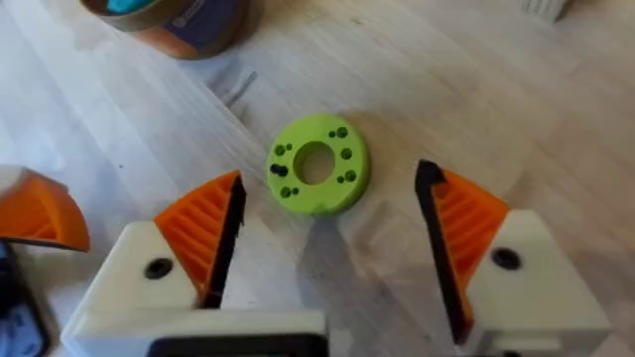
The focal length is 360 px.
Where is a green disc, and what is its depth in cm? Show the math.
Pixel: (320, 130)
Edges: (267, 164), (368, 164)
Span in the image = 368 − 267 = 101 px
Actual span ≈ 9.1 cm
Distance from the camera = focal length × actual span ÷ span in the image = 360 × 9.1 ÷ 101 = 32.4 cm
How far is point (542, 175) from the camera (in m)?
0.288
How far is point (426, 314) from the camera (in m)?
0.282
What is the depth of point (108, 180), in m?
0.397
